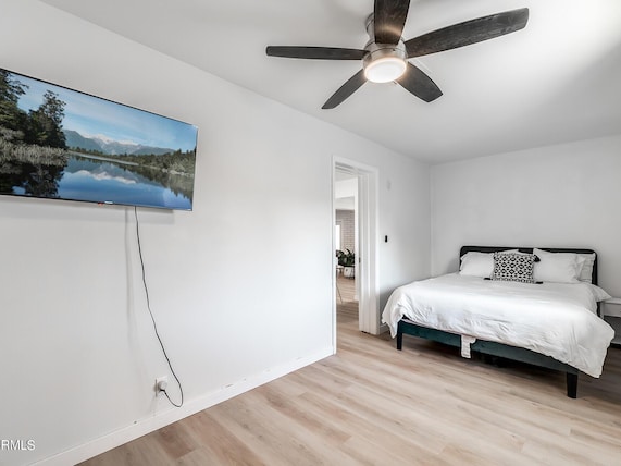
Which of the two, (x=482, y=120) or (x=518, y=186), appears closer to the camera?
(x=482, y=120)

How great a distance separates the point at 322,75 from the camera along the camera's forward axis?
2253mm

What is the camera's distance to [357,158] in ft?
11.8

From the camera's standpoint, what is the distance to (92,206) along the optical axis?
174cm

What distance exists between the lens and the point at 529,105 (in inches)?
110

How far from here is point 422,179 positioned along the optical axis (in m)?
4.94

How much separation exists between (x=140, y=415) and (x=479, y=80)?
3.37 m

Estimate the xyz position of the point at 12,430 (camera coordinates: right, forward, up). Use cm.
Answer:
(-149, 148, -98)

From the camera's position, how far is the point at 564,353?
7.67ft

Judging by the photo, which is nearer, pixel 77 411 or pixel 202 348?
pixel 77 411

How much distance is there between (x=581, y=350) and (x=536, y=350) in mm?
279

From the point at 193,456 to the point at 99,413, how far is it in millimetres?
603

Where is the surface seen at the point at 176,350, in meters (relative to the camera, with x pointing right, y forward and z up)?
(-0.92, 2.06, -0.81)

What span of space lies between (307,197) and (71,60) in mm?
1970

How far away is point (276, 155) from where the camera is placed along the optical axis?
2.72 meters

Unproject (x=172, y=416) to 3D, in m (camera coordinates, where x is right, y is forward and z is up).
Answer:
(-0.93, 2.02, -1.24)

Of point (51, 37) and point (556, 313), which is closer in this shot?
point (51, 37)

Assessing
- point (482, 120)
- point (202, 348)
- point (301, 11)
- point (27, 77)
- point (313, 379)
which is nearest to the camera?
point (27, 77)

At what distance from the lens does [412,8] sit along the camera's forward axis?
1597mm

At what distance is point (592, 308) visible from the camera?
2.80 metres

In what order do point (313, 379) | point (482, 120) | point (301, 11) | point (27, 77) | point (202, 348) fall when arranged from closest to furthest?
point (27, 77) → point (301, 11) → point (202, 348) → point (313, 379) → point (482, 120)

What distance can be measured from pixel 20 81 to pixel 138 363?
1.63 meters

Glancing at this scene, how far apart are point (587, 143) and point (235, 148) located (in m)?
4.39
